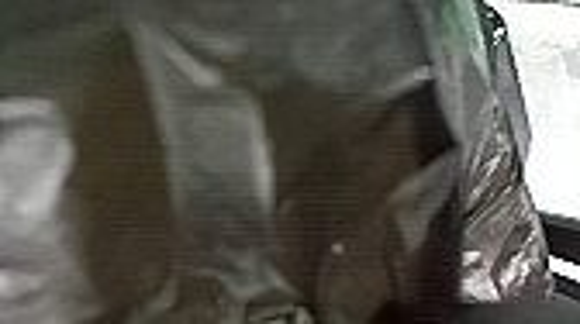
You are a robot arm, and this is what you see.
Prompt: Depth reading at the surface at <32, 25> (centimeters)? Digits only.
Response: 8.0

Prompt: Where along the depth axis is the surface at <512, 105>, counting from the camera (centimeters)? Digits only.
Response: 54.1

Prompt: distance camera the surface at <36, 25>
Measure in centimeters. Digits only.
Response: 8.1

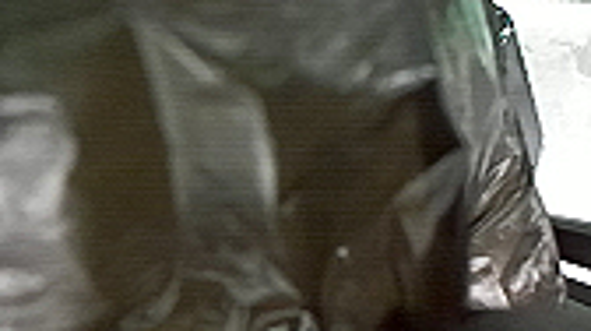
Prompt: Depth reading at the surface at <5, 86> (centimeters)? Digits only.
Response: 8.5

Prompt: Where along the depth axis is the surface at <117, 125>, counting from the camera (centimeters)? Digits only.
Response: 9.7

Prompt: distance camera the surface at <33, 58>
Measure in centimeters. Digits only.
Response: 9.0

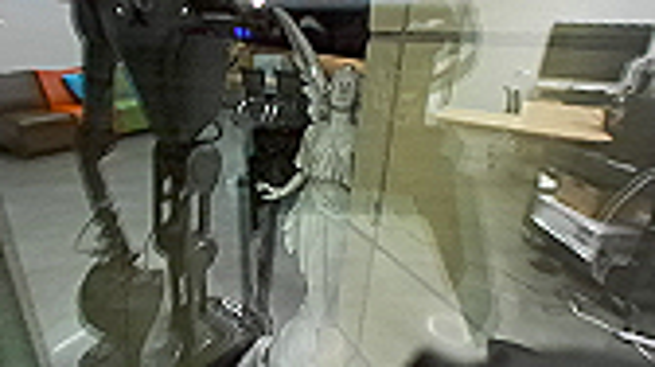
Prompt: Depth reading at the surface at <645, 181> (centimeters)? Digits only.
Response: 31.3

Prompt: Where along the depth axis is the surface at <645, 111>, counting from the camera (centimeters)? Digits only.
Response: 31.8

